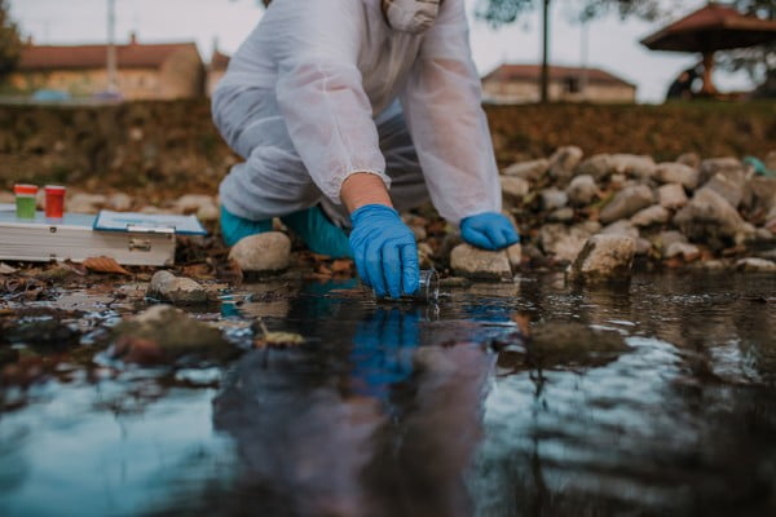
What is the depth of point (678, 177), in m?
4.387
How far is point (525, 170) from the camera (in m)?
4.809
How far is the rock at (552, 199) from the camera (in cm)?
421.1
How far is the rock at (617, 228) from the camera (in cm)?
387.4
